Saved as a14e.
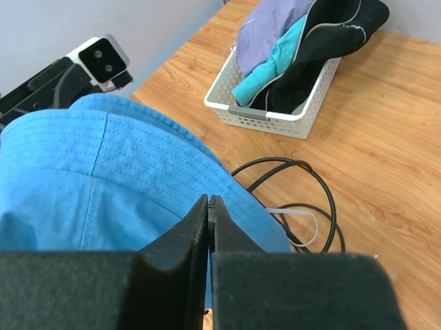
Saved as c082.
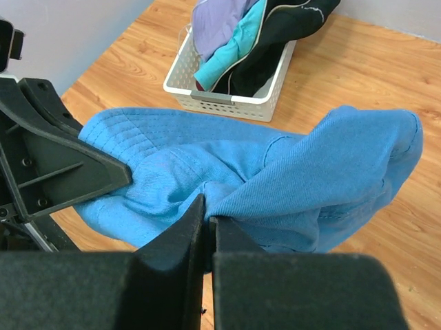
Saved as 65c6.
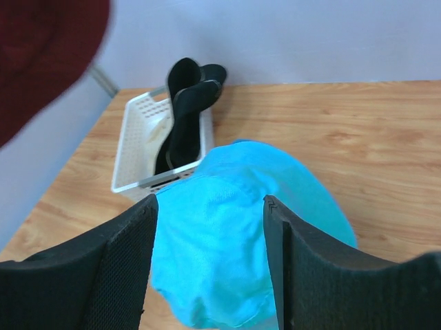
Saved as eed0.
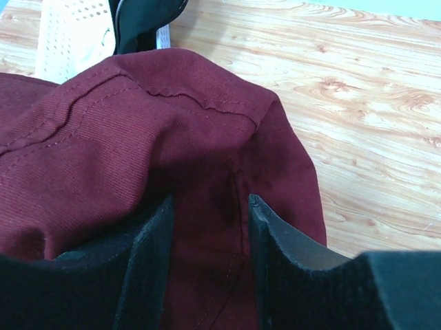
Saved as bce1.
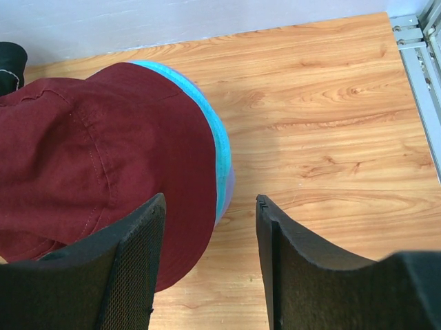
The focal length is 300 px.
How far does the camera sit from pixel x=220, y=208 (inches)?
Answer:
Depth: 12.2 inches.
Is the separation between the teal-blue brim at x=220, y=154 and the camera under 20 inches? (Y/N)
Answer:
Y.
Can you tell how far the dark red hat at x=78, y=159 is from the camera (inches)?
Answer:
8.2 inches or so.
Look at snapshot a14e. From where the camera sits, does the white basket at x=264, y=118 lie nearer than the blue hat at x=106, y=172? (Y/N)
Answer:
N.
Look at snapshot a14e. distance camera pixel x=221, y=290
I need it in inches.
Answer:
Estimated at 1.2 inches.
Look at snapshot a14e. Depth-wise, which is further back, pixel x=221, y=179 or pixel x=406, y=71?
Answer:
Probably pixel x=406, y=71.
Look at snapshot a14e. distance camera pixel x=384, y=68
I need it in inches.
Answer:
That's 22.3 inches.
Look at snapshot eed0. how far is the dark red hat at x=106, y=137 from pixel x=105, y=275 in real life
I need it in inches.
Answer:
Somewhere around 2.2 inches.
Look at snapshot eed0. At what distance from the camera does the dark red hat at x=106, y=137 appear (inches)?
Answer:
Its depth is about 4.0 inches.
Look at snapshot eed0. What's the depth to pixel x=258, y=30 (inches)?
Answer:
Its depth is about 20.0 inches.
